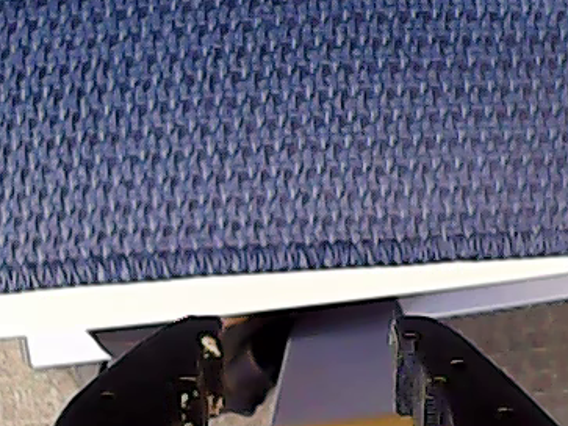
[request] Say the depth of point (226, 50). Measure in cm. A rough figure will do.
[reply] 26
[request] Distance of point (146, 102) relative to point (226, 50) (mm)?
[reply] 24
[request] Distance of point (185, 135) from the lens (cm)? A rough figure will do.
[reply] 26
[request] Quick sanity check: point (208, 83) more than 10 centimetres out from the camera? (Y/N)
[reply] Y
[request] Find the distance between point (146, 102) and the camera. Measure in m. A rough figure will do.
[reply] 0.26
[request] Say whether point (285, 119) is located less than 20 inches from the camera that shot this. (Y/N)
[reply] Y
